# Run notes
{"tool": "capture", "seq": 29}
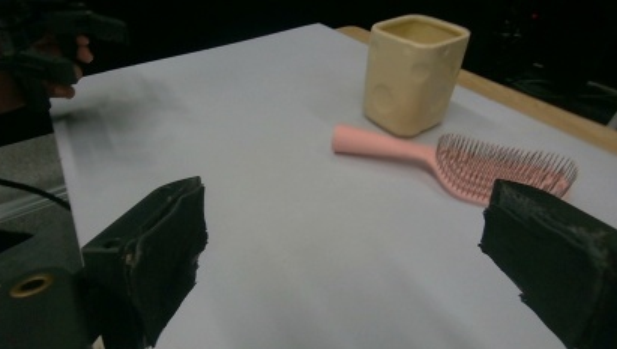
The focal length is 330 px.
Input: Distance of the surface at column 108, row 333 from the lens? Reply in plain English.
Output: Around 6.3 centimetres.
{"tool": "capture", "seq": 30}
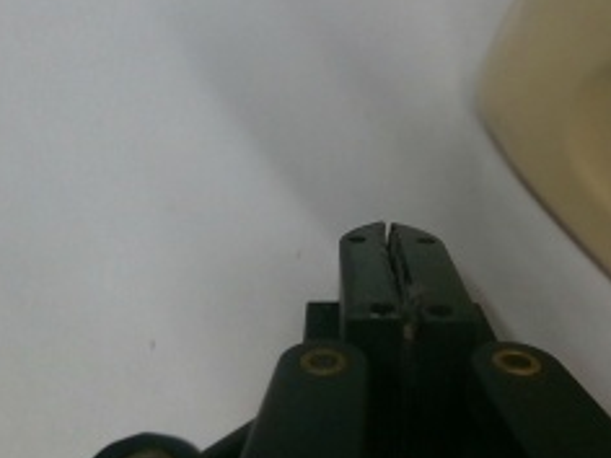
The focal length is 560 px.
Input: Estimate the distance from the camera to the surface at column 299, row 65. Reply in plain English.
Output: The depth is 13.9 centimetres.
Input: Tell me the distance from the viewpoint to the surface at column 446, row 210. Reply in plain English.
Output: About 12.7 centimetres.
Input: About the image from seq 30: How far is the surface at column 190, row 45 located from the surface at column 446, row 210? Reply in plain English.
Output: About 7.4 centimetres.
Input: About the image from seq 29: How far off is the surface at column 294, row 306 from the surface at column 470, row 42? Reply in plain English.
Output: Estimated: 167.5 centimetres.
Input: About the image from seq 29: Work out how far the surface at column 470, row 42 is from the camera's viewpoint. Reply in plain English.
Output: 153.2 centimetres, roughly.
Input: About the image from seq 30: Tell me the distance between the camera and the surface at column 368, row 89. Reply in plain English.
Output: About 13.7 centimetres from the camera.
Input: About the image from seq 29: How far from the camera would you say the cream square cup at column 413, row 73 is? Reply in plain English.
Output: Somewhere near 31.9 centimetres.
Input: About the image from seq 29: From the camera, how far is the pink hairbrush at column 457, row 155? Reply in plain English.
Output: Around 31.2 centimetres.
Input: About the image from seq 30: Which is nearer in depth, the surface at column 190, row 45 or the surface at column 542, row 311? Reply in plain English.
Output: That's the surface at column 542, row 311.
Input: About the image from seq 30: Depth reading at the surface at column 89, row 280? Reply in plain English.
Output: Maybe 12.1 centimetres.
